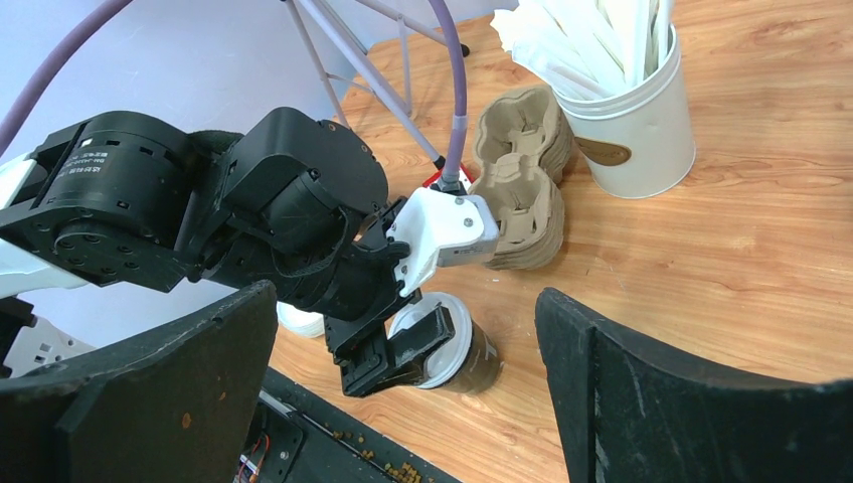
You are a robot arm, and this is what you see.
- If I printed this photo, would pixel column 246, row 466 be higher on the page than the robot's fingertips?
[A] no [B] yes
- [A]
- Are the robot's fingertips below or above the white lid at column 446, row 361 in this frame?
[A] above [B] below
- [A]
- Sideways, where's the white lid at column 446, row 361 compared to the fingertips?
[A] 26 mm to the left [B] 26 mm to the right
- [B]
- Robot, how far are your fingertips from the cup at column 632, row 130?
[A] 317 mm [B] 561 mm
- [A]
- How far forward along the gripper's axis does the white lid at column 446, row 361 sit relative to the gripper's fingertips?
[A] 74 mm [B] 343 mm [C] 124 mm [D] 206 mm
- [A]
